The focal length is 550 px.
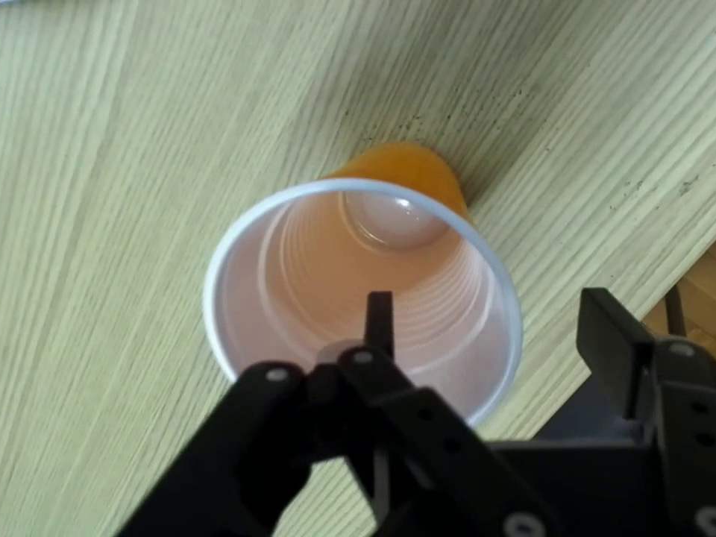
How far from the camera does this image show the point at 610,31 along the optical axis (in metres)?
0.211

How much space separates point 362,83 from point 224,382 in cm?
18.8

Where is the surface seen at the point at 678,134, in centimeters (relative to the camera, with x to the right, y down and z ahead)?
(13.4, -5.6, 22.2)

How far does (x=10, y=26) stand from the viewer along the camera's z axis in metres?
0.258

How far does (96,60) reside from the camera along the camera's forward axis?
25.7cm

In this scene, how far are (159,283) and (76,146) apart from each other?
3.13 inches

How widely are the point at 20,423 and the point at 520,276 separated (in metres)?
0.333

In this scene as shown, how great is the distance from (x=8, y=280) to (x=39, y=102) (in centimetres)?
11.0

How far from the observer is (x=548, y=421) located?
0.297m

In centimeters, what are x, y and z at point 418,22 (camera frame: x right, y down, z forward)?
(2.5, -10.1, 22.3)

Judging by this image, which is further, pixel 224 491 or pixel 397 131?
pixel 397 131

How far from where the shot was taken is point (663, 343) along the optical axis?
0.126 m

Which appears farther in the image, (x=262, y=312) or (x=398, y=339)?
(x=398, y=339)

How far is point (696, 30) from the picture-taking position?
206 millimetres

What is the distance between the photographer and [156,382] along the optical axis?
33.5cm

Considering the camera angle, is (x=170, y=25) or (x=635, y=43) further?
(x=170, y=25)

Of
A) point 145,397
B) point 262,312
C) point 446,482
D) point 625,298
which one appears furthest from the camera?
point 145,397

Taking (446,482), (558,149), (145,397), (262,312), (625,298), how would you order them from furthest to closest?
(145,397) → (625,298) → (558,149) → (262,312) → (446,482)

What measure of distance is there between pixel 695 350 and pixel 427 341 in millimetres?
94

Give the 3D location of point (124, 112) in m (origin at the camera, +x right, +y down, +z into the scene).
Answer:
(-0.110, -0.074, 0.265)

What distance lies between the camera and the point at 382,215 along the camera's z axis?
0.846 feet

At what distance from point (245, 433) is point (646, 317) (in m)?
0.238

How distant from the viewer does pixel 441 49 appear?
226 millimetres
